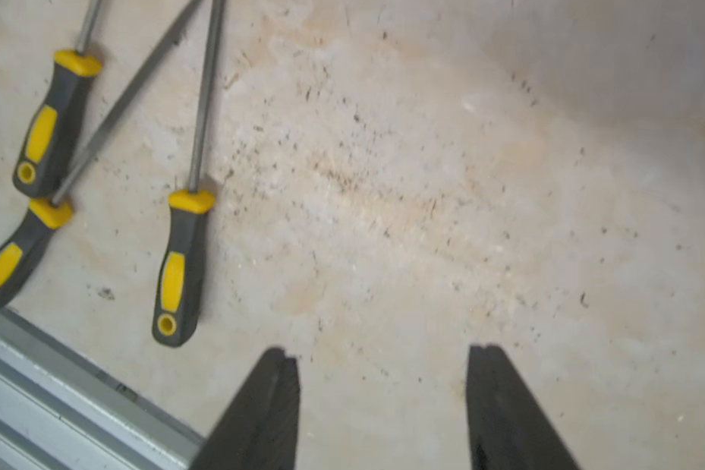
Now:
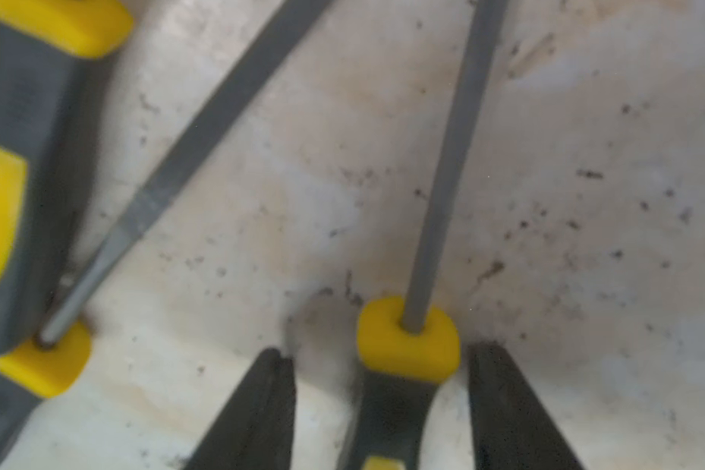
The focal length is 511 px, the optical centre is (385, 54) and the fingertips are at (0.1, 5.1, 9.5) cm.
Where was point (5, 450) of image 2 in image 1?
[31, 264]
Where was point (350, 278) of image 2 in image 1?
[176, 179]
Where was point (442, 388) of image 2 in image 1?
[203, 220]
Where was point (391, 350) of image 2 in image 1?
[183, 203]
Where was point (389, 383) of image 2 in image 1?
[180, 214]
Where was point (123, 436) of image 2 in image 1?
[79, 275]
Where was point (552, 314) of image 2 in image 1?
[255, 196]
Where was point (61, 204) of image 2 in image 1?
[67, 138]
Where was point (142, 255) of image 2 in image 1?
[96, 169]
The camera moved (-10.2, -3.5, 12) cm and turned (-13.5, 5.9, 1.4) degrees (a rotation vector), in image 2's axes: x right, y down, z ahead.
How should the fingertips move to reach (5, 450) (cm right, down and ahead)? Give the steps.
In image 1: (31, 264)
Lens distortion: small
Without the rotation = (31, 264) rotated by (13.5, -5.9, -1.4) degrees = (-20, 153)
Shift in y = 153 − 450 = -297 px
Pixels from centre = 153 − 54 = 99 px
Depth = (focal length × move down − pixels from centre × move ahead) / shift = (511 × (-3.5) − 99 × 12) / (-297) = (-1788.5 − 1188) / (-297) = -2976.5 / (-297) = 10.0 cm
Right of the camera ≈ -7.5 cm
Down from the camera ≈ 7.2 cm
Offset = (right, down, depth) − fingertips = (-7.5, 7.2, 10.0) − (0.1, 5.1, 9.5) = (-7.6, 2.1, 0.5) cm
Between the fingers? no
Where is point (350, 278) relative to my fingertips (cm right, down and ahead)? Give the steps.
In image 1: (176, 179)
Lens distortion: small
Without the rotation = (176, 179) rotated by (13.5, -5.9, -1.4) degrees = (121, 65)
Shift in x = 121 − 350 = -229 px
Pixels from centre = 121 − 385 = -264 px
Depth = (focal length × move right − pixels from centre × move ahead) / shift = (511 × (-10.2) − (-264) × 12) / (-229) = (-5212.2 − (-3168)) / (-229) = -2044.2 / (-229) = 8.9 cm
Right of the camera ≈ -0.6 cm
Down from the camera ≈ 3.6 cm
Offset = (right, down, depth) − fingertips = (-0.6, 3.6, 8.9) − (0.1, 5.1, 9.5) = (-0.7, -1.5, -0.6) cm
Between the fingers? maybe
